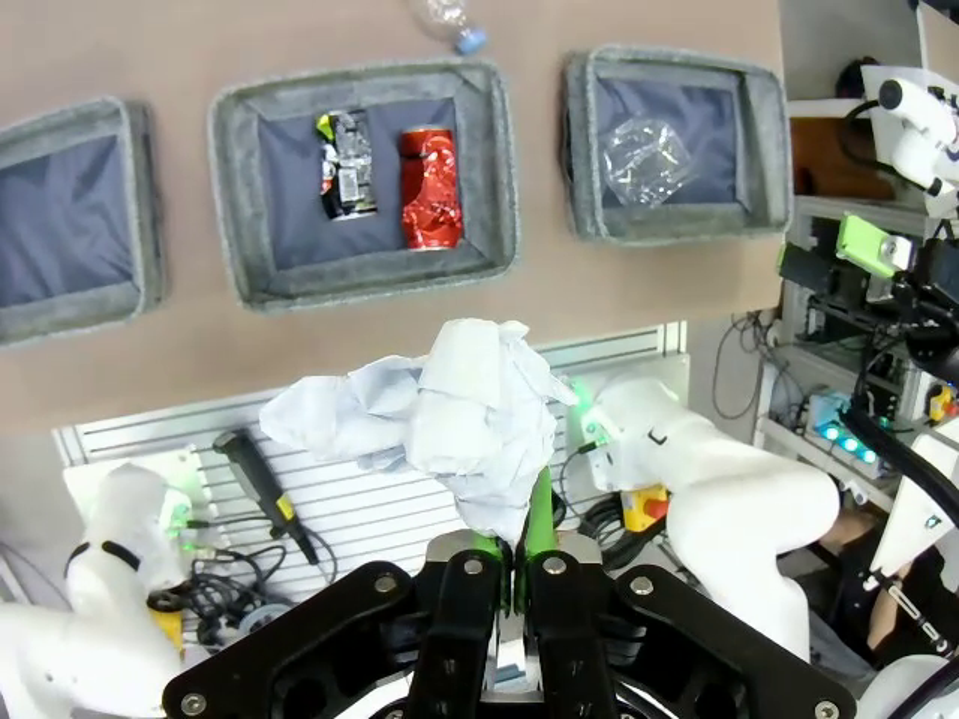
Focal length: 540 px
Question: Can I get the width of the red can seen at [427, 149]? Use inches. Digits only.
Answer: 2.2

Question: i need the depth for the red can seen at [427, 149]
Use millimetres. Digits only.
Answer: 502

